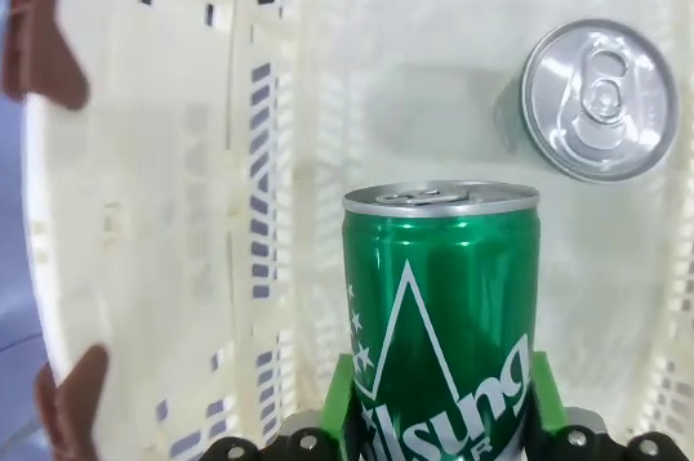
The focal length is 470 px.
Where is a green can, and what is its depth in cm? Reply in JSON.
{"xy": [443, 251], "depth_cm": 9.9}
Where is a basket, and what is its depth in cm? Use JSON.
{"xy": [244, 76], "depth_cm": 19.1}
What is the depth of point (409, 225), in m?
0.099
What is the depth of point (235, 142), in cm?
19.2
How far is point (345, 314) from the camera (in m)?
0.296
